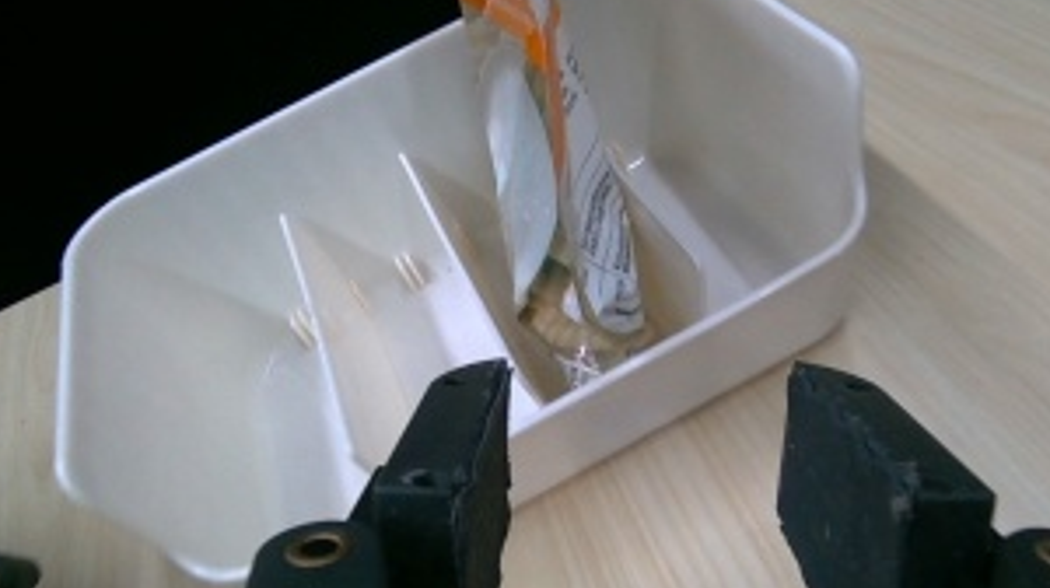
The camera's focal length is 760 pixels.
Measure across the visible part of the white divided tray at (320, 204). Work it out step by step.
True size ~ 24.8 cm
Opposite edges: (60, 482), (856, 72)
Size in pixels = sqrt((856 - 60)**2 + (482 - 72)**2) = 895 px
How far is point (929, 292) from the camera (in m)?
0.262
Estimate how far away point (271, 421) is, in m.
0.310
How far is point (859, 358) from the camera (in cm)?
25.3
